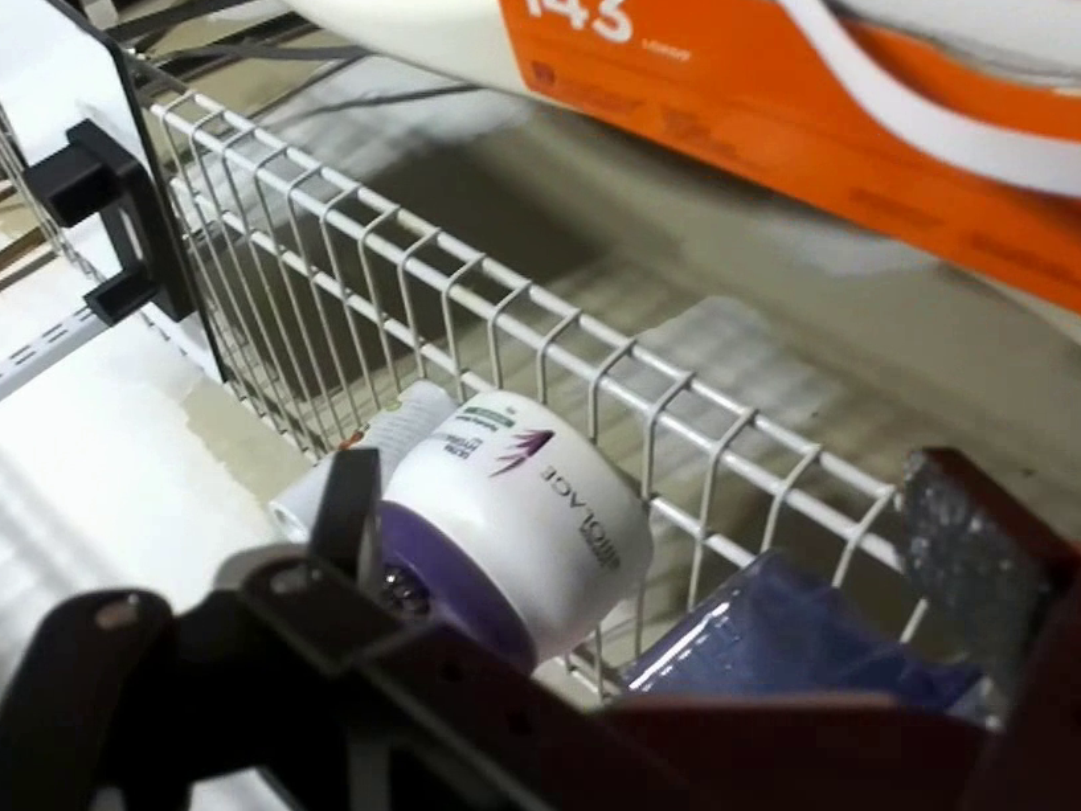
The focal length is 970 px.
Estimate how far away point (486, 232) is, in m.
0.89
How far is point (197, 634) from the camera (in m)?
0.11
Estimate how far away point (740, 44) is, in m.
0.23
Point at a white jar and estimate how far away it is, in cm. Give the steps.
Position in the image: (512, 512)
Endpoints: (425, 440), (602, 617)
Size in pixels = √((602 − 425)² + (617 − 440)²) = 250 px
Real size ≈ 9.6 cm
Distance = focal length × real size ÷ size in pixels = 970 × 9.6 ÷ 250 = 37.2 cm
